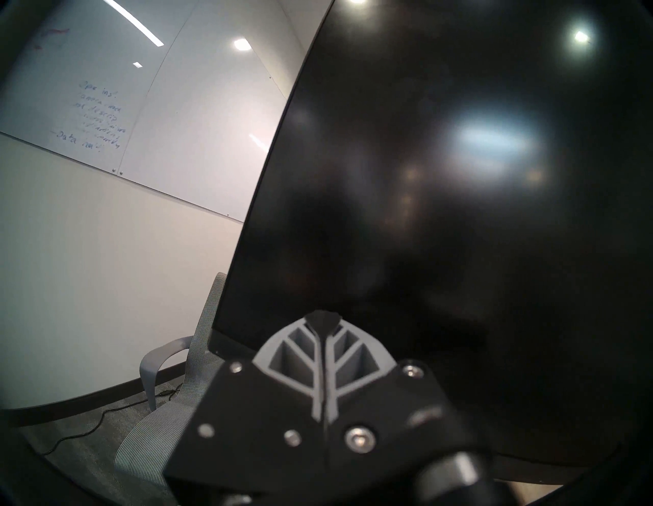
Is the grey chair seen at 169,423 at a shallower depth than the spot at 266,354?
no

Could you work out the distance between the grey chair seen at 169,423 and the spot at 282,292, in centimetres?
77.9 cm

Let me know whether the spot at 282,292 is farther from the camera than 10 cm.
yes

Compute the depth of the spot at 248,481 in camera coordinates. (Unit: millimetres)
42 mm

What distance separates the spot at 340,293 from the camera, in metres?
0.134 m

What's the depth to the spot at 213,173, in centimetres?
160.6 cm

